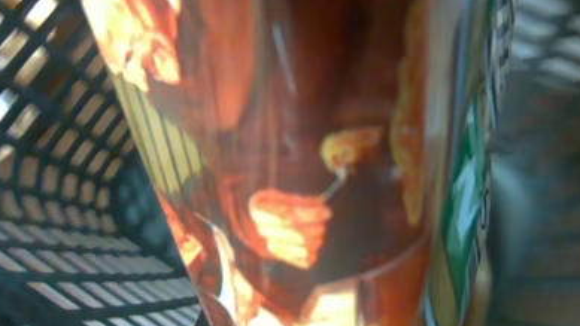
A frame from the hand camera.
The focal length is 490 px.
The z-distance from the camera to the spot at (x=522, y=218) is 40.8 centimeters.
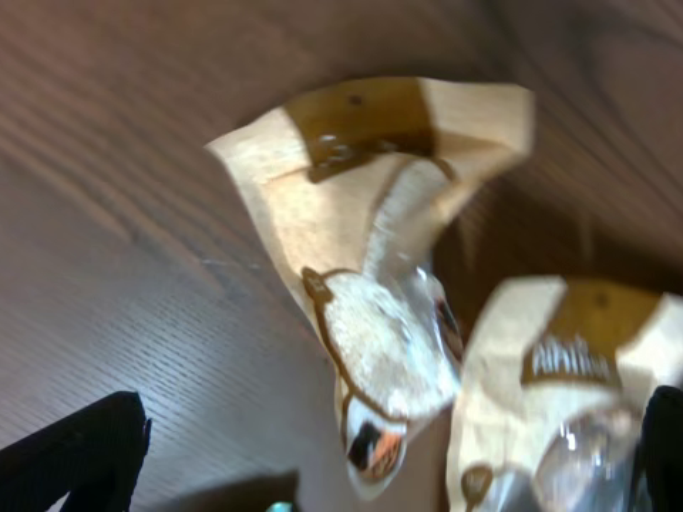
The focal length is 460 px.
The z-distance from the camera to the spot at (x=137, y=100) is 25.9 centimeters.
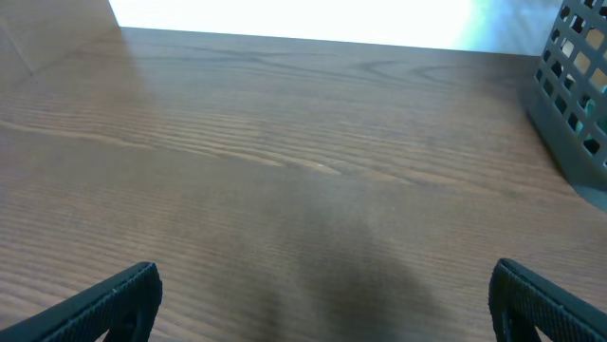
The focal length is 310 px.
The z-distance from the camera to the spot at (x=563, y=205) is 28.9 centimeters.
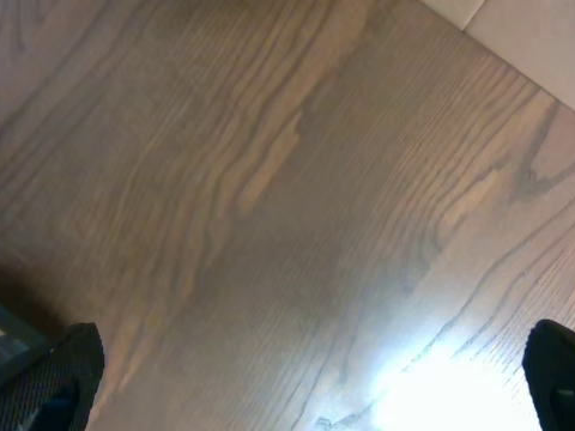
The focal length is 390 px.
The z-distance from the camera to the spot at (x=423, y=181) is 37.9 centimeters.
